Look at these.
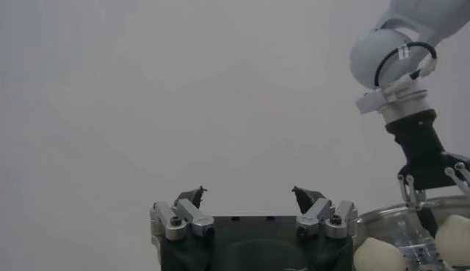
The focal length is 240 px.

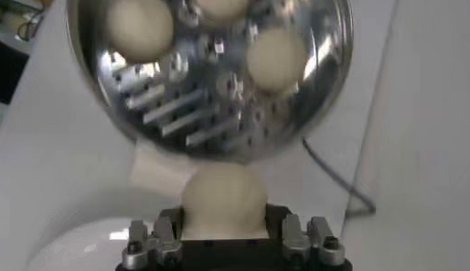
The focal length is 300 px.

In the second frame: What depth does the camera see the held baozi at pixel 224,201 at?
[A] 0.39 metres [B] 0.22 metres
B
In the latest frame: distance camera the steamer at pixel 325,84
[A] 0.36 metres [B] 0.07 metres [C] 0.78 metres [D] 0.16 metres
A
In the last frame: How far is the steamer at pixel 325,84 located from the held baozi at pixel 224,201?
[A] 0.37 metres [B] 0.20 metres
B
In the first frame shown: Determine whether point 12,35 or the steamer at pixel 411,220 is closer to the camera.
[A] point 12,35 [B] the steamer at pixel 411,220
B
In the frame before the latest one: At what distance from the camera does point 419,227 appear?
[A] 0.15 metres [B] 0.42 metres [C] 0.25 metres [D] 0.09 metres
B
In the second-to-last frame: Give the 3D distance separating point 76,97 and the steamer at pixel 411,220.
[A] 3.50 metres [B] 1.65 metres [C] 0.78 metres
C
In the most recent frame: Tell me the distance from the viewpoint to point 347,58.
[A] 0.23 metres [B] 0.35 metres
B
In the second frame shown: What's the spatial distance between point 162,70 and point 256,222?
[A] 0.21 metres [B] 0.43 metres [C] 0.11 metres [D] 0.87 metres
A
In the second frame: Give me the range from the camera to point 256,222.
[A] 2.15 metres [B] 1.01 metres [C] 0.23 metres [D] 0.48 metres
C
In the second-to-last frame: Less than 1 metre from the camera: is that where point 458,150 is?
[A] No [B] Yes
B
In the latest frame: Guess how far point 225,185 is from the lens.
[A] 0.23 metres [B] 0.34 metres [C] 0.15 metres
A
